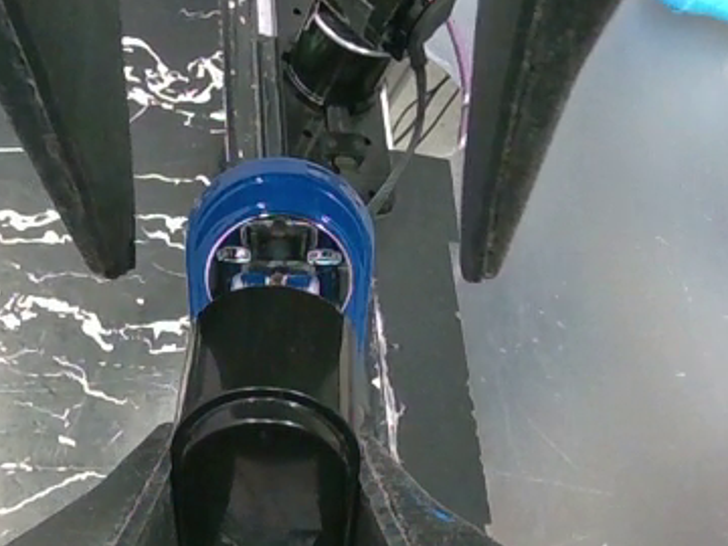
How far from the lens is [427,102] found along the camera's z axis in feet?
1.84

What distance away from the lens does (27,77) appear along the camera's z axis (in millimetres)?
100

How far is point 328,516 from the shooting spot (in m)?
0.10

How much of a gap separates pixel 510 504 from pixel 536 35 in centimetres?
39.1

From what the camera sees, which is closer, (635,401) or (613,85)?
(635,401)

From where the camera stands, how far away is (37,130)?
0.11m

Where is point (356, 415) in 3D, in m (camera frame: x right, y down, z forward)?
(-0.001, 0.021, 0.117)

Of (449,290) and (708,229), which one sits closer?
(449,290)

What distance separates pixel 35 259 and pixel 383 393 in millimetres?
206

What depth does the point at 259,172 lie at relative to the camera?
147mm

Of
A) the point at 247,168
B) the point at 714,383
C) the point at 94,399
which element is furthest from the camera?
the point at 714,383

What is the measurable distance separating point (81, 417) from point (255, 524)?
29.9 centimetres

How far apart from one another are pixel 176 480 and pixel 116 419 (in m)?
0.30

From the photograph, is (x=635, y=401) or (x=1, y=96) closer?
(x=1, y=96)

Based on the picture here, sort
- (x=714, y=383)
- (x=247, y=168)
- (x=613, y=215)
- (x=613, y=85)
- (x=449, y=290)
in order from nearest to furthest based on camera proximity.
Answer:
(x=247, y=168)
(x=449, y=290)
(x=714, y=383)
(x=613, y=215)
(x=613, y=85)

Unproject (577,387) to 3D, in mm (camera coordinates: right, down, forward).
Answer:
(132, 72, 506)

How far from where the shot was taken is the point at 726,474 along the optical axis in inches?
20.47

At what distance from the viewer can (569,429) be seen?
0.49 metres

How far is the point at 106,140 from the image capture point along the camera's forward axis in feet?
0.40

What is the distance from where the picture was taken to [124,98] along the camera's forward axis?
134 mm

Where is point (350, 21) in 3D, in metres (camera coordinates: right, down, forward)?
(-0.008, -0.135, 0.442)

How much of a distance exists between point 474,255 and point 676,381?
1.500 feet

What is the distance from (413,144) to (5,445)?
31.2 centimetres
